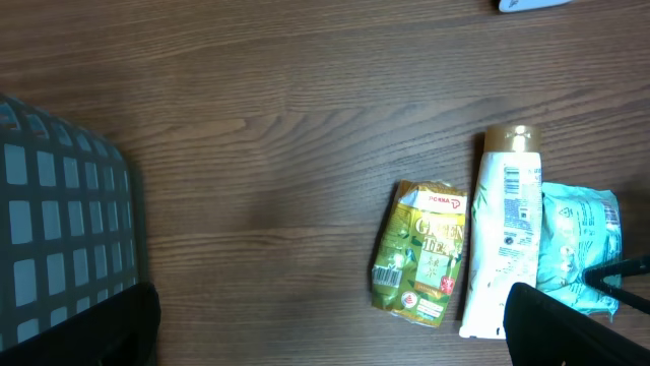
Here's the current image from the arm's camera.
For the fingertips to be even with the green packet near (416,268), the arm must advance one hundred seventy-three millimetres.
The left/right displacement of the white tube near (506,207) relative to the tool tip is one hundred sixty-seven millimetres to the right.
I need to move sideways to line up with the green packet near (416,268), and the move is eighty-five millimetres to the right.
